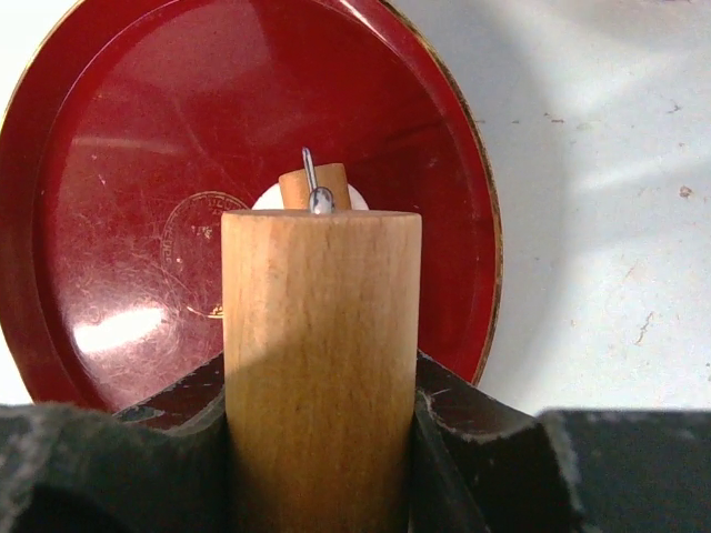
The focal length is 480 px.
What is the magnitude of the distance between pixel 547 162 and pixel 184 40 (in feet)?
0.629

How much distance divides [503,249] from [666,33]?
4.05 inches

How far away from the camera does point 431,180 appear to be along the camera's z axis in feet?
0.724

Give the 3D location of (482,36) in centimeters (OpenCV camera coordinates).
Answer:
(5.5, -10.1, 21.3)

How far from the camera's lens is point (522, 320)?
220 mm

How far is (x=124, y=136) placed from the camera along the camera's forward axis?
0.262 metres

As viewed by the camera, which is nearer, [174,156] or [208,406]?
[208,406]

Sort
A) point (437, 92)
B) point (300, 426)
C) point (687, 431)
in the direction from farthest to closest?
point (437, 92)
point (300, 426)
point (687, 431)

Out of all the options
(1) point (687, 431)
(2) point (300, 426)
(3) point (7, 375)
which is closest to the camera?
(1) point (687, 431)

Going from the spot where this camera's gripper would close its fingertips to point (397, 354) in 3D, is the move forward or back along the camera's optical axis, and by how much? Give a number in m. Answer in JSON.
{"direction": "back", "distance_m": 0.067}

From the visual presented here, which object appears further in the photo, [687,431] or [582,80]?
[582,80]

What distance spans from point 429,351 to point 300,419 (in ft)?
0.536

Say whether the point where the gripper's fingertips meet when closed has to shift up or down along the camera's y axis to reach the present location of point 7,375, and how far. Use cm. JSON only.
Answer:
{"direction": "down", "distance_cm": 6.1}

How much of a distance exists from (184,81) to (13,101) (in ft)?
0.336

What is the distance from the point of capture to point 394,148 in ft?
0.734

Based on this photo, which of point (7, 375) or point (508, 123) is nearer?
point (508, 123)

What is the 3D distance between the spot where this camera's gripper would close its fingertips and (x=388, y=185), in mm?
99

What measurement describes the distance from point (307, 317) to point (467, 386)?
3.8 cm

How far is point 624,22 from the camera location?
0.649ft

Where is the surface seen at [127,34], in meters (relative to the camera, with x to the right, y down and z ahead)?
(-0.125, -0.127, 0.252)

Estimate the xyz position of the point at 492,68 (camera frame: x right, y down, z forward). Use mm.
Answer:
(60, -87, 213)

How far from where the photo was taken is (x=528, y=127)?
21.1 centimetres

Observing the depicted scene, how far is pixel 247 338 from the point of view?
0.257ft

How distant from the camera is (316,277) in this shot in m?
0.074

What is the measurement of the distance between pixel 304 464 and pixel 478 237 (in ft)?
0.523

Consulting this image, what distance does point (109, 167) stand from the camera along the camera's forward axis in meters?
0.266

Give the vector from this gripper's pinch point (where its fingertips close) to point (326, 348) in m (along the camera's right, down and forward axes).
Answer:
(0.006, -0.005, -0.073)
